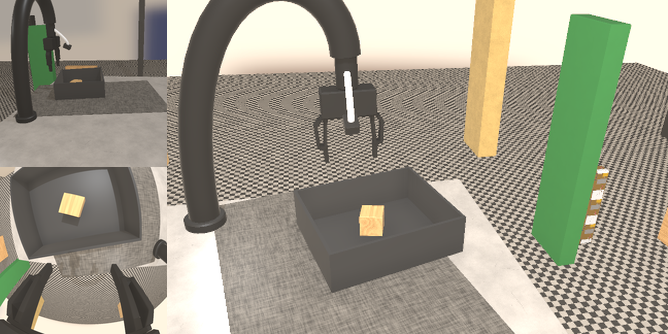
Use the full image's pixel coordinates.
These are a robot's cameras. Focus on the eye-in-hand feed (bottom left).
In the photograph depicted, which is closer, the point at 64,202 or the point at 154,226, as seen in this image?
the point at 64,202

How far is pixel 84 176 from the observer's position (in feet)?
0.550

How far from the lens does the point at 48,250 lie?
0.201m

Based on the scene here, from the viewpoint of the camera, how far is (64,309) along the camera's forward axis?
6.562 ft

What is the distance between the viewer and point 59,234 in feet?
0.814

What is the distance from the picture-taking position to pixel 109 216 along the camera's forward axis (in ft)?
0.715

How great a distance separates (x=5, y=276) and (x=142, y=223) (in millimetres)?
1401

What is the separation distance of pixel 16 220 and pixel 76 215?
0.157m

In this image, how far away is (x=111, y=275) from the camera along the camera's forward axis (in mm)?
1313

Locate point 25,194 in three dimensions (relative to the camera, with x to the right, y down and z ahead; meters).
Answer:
(-0.186, -0.178, 0.165)

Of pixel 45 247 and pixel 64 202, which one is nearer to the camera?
pixel 64 202

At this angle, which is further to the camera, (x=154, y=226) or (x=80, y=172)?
(x=154, y=226)

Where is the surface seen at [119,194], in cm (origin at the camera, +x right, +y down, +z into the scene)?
(10.8, -16.9, 18.5)

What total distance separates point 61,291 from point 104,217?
1.764 m

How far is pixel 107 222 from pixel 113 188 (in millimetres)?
115

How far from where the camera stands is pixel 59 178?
0.556 feet

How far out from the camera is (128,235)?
179 mm
